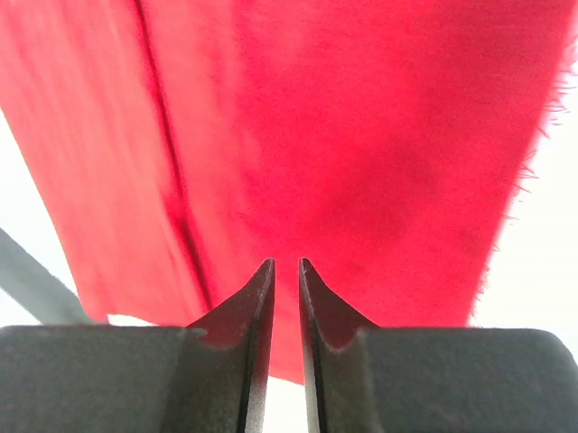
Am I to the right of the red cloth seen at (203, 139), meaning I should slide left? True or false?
true
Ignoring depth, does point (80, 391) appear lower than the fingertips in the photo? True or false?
True.
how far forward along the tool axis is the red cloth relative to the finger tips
Estimated 6 centimetres.
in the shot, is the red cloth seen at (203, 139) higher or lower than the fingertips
In the shot, the red cloth seen at (203, 139) appears higher than the fingertips.
